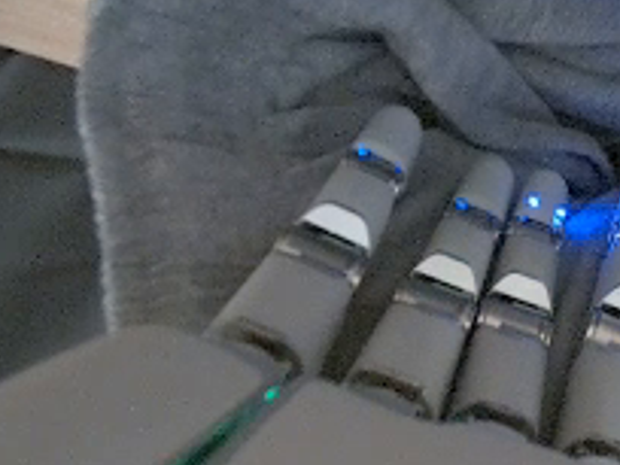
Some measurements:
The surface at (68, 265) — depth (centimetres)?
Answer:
51.7
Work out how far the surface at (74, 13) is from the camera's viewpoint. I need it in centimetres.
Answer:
39.2
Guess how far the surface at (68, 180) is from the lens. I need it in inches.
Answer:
20.5
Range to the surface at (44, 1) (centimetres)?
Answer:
38.5
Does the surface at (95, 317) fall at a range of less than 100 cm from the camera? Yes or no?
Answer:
Yes.
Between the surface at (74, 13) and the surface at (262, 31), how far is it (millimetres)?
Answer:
278
